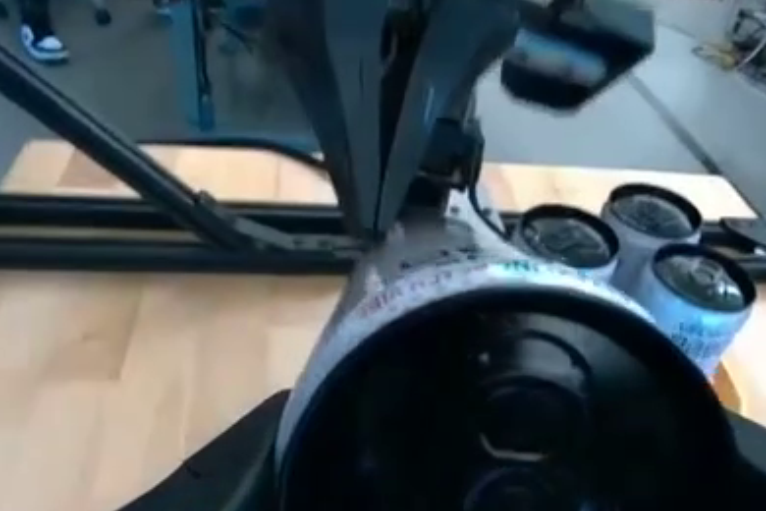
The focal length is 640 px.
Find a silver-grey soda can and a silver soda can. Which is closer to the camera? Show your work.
Silver-grey soda can: at (696, 285), depth: about 32.6 cm
Silver soda can: at (653, 217), depth: about 36.3 cm
Compare the depths: 32.6 < 36.3
Closer to the camera: silver-grey soda can
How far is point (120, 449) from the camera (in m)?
0.395
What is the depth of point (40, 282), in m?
0.490
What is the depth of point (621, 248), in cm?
35.1
